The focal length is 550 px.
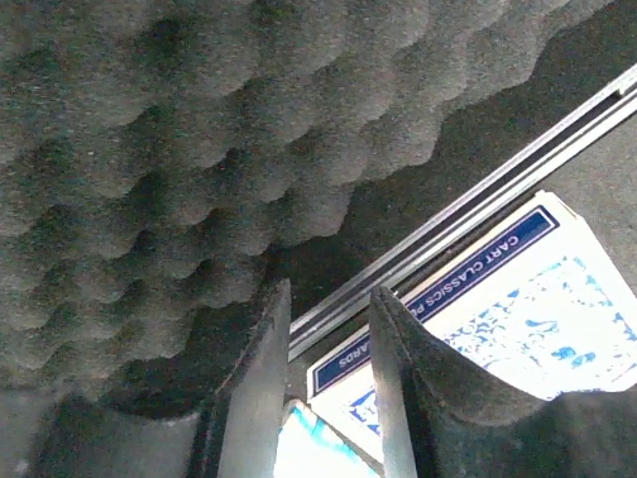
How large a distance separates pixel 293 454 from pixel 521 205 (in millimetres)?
105

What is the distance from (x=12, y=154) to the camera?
96mm

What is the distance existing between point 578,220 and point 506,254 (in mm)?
21

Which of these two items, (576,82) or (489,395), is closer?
(489,395)

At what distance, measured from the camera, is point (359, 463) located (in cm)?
18.6

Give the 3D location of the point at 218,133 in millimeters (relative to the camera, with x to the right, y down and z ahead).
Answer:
(-21, -22, 114)

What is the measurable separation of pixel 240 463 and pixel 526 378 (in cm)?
11.7

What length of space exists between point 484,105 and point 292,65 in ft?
0.207

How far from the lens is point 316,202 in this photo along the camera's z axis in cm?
14.9

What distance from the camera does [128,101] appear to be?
3.83 inches

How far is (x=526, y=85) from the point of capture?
143mm

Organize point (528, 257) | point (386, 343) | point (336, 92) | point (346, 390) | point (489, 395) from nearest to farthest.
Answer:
point (489, 395)
point (386, 343)
point (336, 92)
point (528, 257)
point (346, 390)

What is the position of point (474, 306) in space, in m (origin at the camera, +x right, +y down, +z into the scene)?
(0.046, 0.020, 0.158)

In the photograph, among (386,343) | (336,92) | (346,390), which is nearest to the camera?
(386,343)

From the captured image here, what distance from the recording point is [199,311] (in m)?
0.171

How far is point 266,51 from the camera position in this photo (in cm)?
10.8

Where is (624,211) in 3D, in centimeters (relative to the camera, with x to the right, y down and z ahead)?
(9.9, -0.9, 17.3)

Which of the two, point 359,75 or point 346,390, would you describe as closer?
point 359,75

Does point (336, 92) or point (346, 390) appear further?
point (346, 390)

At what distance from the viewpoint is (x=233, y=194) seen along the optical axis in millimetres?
135

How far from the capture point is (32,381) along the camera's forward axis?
162 mm

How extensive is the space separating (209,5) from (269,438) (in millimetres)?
79

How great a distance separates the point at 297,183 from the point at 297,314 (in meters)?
0.044
